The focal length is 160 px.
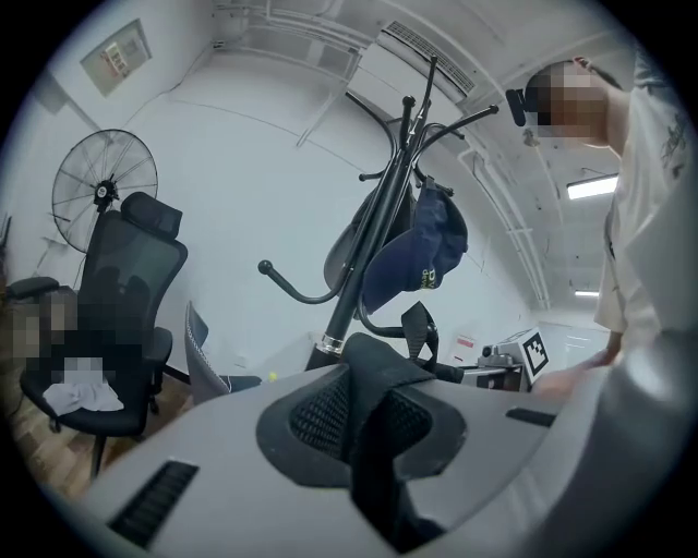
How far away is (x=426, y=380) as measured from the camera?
7.8 centimetres

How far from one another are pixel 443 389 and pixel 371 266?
0.576 feet

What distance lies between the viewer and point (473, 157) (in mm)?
1319

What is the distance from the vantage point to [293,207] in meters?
1.091

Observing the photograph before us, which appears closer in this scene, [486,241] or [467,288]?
[467,288]

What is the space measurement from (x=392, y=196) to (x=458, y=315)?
6.511ft

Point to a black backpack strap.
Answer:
[375, 436]

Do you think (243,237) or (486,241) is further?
(486,241)

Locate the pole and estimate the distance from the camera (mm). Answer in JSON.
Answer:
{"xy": [363, 253], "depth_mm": 254}

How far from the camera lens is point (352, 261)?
0.842ft

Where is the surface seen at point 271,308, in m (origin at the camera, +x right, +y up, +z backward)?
(-0.534, -0.195, -1.032)

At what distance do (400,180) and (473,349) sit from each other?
200.1 cm

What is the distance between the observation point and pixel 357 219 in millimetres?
319

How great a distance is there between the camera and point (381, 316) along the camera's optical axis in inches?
52.77

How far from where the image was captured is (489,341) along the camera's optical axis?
6.799ft

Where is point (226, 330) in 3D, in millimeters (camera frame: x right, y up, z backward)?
(-827, -338, -917)

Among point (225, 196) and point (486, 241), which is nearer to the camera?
point (225, 196)

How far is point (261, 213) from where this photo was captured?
101.0 centimetres

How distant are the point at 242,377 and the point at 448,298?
6.394 feet
